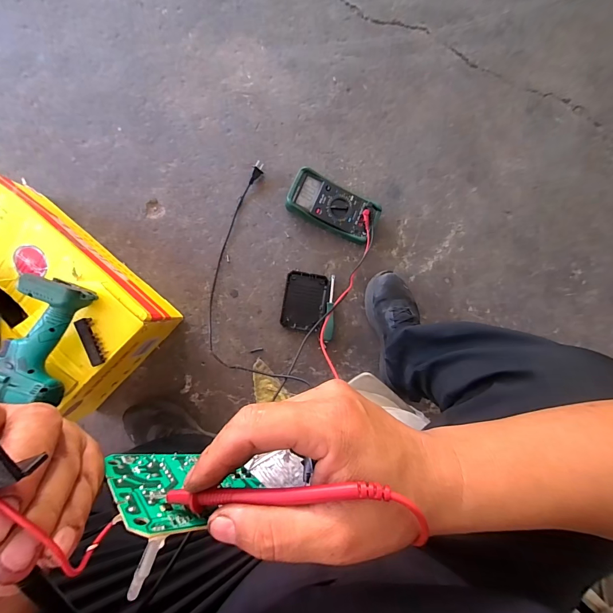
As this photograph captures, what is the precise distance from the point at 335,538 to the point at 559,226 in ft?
3.04

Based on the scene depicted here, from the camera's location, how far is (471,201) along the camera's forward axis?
0.77 m

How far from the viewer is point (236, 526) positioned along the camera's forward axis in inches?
5.96

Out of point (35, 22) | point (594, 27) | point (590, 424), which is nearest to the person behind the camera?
point (590, 424)

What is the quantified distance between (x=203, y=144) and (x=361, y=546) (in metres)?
0.78

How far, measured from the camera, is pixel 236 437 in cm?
15.5

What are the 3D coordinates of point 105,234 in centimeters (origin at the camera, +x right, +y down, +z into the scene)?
(-42.9, -15.4, 69.5)

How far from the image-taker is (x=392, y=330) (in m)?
0.67

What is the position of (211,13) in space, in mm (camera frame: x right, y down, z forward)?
(-211, -652, 724)

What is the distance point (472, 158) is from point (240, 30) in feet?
1.99

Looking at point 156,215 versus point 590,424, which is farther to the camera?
point 156,215

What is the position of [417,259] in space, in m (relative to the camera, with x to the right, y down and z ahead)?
(0.258, -0.108, 0.755)

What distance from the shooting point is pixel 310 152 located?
740 millimetres

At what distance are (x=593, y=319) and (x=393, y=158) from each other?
616mm

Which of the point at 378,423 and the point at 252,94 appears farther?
the point at 252,94

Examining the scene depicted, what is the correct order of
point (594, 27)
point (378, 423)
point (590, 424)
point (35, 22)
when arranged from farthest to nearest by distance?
point (594, 27)
point (35, 22)
point (590, 424)
point (378, 423)

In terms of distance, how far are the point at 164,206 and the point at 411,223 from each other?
1.826ft

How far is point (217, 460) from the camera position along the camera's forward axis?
0.513 ft

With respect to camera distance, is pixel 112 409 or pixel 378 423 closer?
pixel 378 423

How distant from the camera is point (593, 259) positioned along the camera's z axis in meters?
0.79

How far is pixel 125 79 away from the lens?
27.83 inches

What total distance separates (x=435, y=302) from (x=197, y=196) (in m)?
0.59

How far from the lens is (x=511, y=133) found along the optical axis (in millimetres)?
799
